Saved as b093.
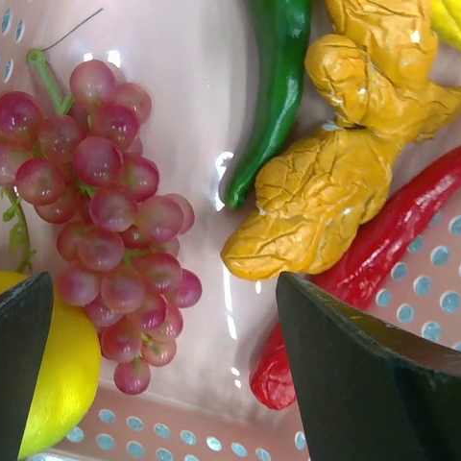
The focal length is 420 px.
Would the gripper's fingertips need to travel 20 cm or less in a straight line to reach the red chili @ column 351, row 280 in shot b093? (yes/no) yes
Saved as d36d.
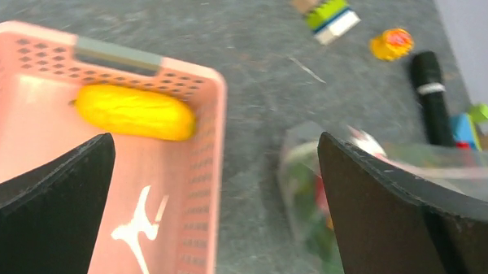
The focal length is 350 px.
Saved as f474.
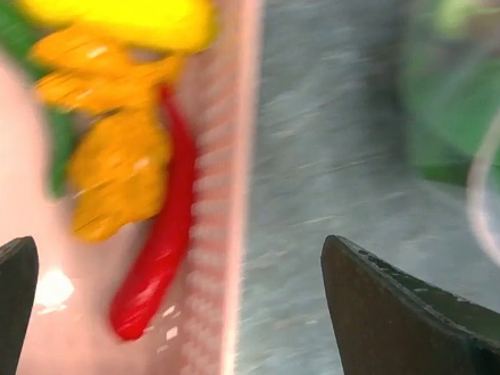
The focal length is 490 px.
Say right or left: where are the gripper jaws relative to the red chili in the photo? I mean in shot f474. right
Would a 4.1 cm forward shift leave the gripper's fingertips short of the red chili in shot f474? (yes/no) yes
